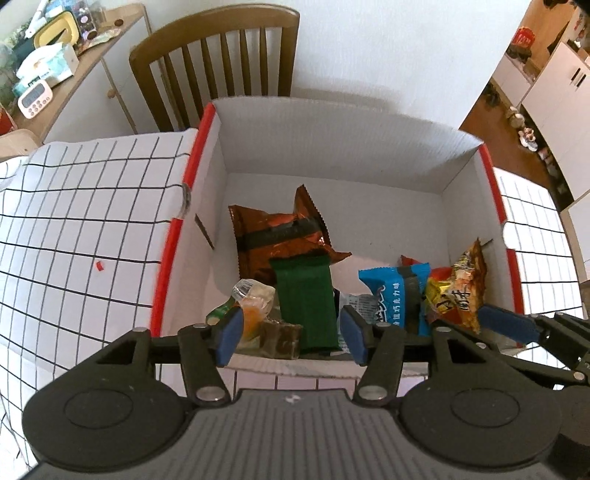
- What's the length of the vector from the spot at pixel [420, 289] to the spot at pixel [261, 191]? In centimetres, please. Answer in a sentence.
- distance from the spot at pixel [420, 289] to the spot at pixel [261, 191] is roughly 19.4 centimetres
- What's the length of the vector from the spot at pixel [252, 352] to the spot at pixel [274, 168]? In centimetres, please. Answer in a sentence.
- distance from the spot at pixel [252, 352] to the spot at pixel [274, 168] is roughly 19.4 centimetres
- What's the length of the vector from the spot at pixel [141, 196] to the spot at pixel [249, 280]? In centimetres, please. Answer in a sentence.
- distance from the spot at pixel [141, 196] to the spot at pixel [249, 280] is roughly 18.3 centimetres
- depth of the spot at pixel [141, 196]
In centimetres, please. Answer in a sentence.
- The z-distance from the camera to the spot at pixel [141, 196] is 29.9 centimetres.
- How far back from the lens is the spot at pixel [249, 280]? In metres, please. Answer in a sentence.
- The estimated depth of the spot at pixel [249, 280] from the camera is 0.242 metres.
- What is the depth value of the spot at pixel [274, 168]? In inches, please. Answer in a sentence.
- The spot at pixel [274, 168] is at a depth of 11.8 inches.
